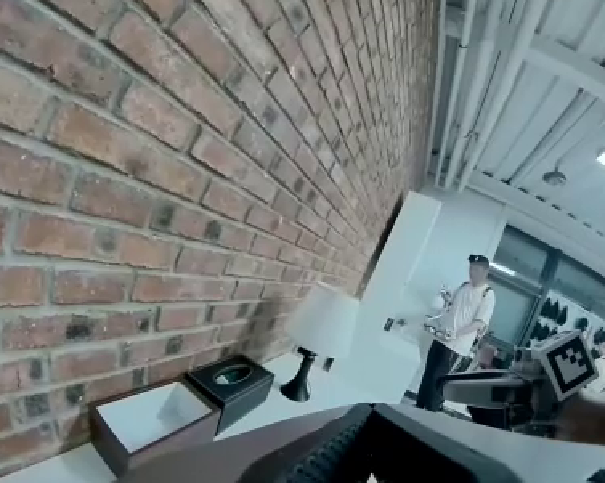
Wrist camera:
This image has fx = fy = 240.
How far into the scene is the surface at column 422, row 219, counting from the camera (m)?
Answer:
Roughly 1.66 m.
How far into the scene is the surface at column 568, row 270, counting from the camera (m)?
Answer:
Roughly 2.04 m.
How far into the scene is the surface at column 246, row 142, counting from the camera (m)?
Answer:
Roughly 0.45 m.
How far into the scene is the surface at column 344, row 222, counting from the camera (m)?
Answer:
Roughly 1.03 m.
